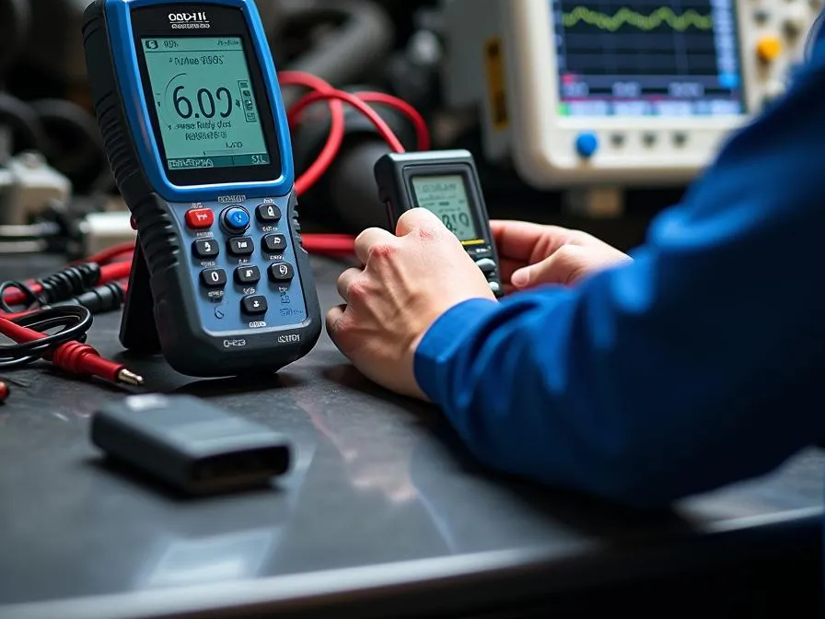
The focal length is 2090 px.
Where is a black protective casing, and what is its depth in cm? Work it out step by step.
Pixel: (190, 443)
Endpoints: (91, 422), (289, 465)
Span in pixels = sqrt((289 - 91)**2 + (465 - 422)**2) = 203 px
Real span ~ 8.9 cm
Depth = focal length * real span / span in pixels = 2090 * 8.9 / 203 = 91.6 cm
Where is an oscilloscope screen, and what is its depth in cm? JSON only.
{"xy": [644, 25], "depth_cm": 148.8}
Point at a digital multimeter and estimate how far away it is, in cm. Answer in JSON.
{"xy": [202, 181], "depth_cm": 105.8}
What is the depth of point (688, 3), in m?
1.509
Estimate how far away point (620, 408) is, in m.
0.867
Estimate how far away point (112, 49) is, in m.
1.052
